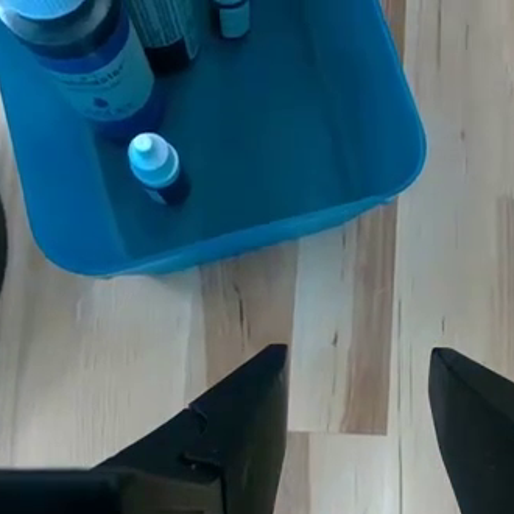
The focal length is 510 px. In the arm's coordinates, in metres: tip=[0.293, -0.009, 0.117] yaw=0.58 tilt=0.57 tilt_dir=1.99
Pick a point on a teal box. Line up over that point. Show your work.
Teal box: at (212, 142)
Spot straight below the gripper: (321, 385)
Error right in the picture ≈ -0.050 m
Error up in the picture ≈ 0.108 m
Picture right, in the arm's axes = (cos(yaw), sin(yaw)) = (cos(0.58), sin(0.58)) = (0.836, 0.548)
Picture up, in the arm's axes = (-sin(yaw), cos(yaw)) = (-0.548, 0.836)
Move = error right · picture right + error up · picture up = -0.050 · (0.836, 0.548) + 0.108 · (-0.548, 0.836) = (-0.101, 0.063) m
New position = tip + move = (0.293, -0.009) + (-0.101, 0.063) = (0.192, 0.054) m
Distance to move = √((-0.101)² + 0.063²) = 0.119 m
Lined up already (within 0.02 m)? 0.119 ≥ 0.02, so no
